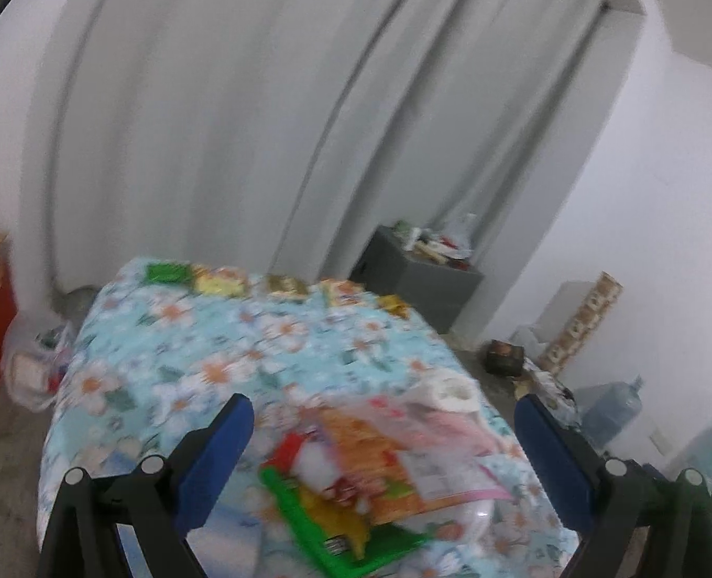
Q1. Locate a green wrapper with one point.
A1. (364, 550)

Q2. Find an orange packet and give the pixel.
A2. (380, 461)

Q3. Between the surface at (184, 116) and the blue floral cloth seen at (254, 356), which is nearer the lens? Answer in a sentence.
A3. Weighing the blue floral cloth seen at (254, 356) against the surface at (184, 116) for camera distance, the nearer is the blue floral cloth seen at (254, 356).

